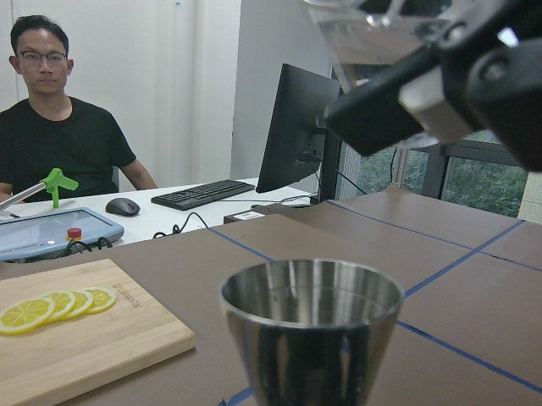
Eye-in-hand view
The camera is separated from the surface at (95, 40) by 2.375 m.
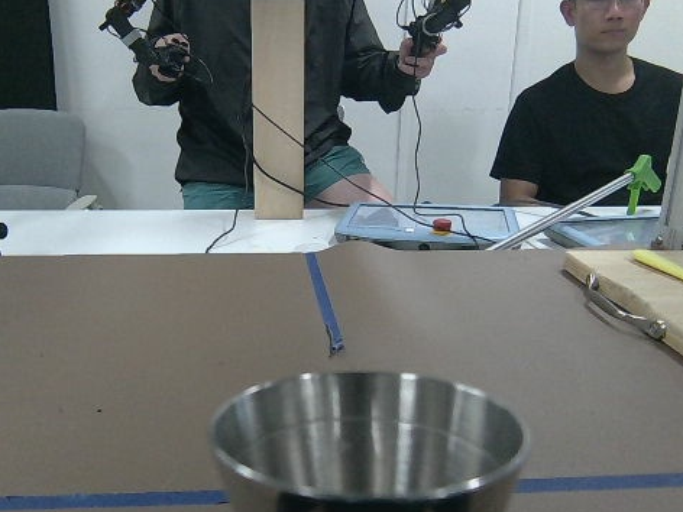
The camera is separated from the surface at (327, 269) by 0.637 m.
